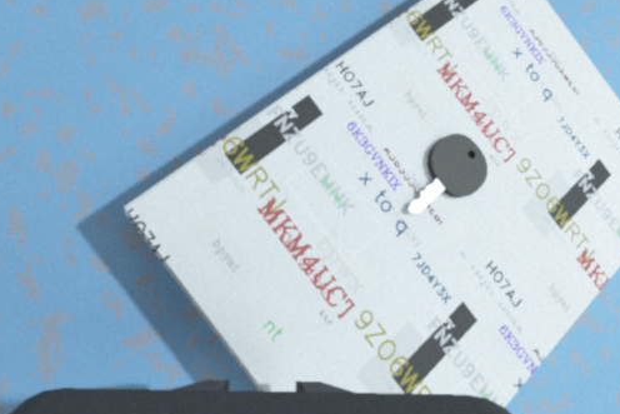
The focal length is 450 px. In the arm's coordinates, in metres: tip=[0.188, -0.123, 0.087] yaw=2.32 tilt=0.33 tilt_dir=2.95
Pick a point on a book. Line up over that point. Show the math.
Book: pixel (346, 176)
Where the gripper would land: (239, 367)
Gap right in the image: about 0.038 m
Gap up in the image: about 0.078 m
Image right, in the arm's axes = (cos(yaw), sin(yaw)) = (cos(2.32), sin(2.32)) = (-0.681, 0.732)
Image up, in the arm's axes = (-sin(yaw), cos(yaw)) = (-0.732, -0.681)
Move = gap right * image right + gap up * image up = 0.038 * (-0.681, 0.732) + 0.078 * (-0.732, -0.681) = (-0.083, -0.025) m
Target = tip + move = (0.188, -0.123) + (-0.083, -0.025) = (0.105, -0.148) m
Distance to move = sqrt((-0.083)^2 + (-0.025)^2) = 0.087 m
Lined up before the move (within 0.02 m)? 0.087 >= 0.02, so no
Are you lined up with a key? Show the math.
Key: pixel (451, 170)
Where the gripper would land: (239, 367)
Gap right in the image: about 0.085 m
Gap up in the image: about 0.083 m
Image right, in the arm's axes = (cos(yaw), sin(yaw)) = (cos(2.32), sin(2.32)) = (-0.681, 0.732)
Image up, in the arm's axes = (-sin(yaw), cos(yaw)) = (-0.732, -0.681)
Move = gap right * image right + gap up * image up = 0.085 * (-0.681, 0.732) + 0.083 * (-0.732, -0.681) = (-0.119, 0.006) m
Target = tip + move = (0.188, -0.123) + (-0.119, 0.006) = (0.069, -0.117) m
Distance to move = sqrt((-0.119)^2 + 0.006^2) = 0.119 m
Lined up (within 0.02 m)? 0.119 >= 0.02, so no
